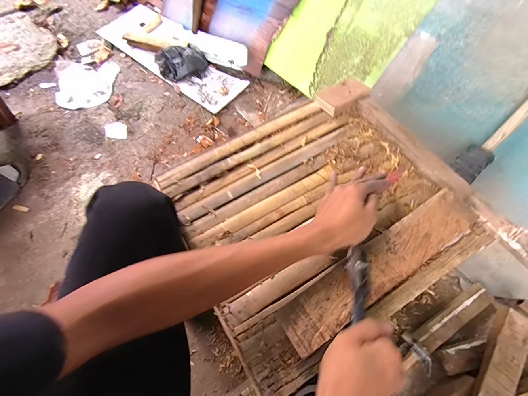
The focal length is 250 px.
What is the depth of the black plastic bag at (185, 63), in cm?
111.3
